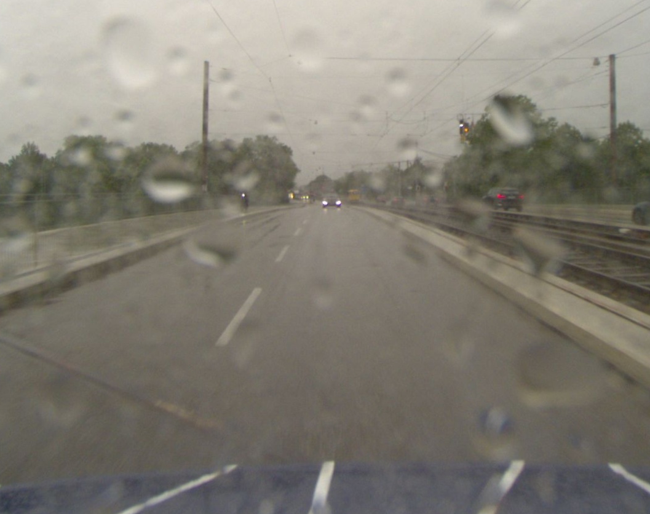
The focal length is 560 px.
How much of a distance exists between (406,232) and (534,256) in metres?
5.23

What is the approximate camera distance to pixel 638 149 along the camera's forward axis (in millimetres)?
75685

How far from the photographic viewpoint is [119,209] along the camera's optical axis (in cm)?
2394

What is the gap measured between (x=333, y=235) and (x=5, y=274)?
9.52 meters

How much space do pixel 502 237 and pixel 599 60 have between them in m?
15.6

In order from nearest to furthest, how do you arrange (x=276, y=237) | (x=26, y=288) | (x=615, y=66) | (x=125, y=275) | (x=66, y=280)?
(x=26, y=288) → (x=66, y=280) → (x=125, y=275) → (x=276, y=237) → (x=615, y=66)

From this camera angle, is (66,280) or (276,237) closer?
(66,280)

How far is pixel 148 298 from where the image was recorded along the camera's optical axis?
859cm

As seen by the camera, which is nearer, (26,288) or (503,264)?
(26,288)

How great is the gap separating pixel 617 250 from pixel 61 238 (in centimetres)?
1647

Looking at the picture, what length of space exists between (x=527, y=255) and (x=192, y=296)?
686 centimetres

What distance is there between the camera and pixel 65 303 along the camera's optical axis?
8505mm

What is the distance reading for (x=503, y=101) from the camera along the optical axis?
230ft

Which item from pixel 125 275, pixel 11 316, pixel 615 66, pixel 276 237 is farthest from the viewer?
pixel 615 66

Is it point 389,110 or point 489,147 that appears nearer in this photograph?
point 389,110

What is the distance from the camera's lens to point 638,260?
34.1ft

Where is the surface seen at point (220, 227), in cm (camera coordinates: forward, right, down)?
(2198, -407, -122)

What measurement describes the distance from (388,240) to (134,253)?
6492mm

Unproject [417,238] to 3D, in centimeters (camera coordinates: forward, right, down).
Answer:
(1424, 237, -51)

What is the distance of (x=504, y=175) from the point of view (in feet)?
228

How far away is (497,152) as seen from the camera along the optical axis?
69065 mm

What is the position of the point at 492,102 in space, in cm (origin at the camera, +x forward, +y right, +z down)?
(7482, 2314, -2123)

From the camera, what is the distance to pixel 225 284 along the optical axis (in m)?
9.68
